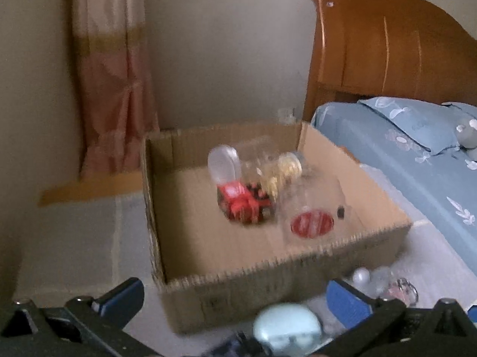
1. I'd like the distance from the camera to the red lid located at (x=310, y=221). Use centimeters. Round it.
26
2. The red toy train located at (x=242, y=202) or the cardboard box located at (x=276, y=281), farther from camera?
red toy train
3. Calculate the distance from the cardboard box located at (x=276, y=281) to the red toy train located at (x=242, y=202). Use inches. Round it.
4
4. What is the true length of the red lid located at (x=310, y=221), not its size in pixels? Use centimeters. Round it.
4
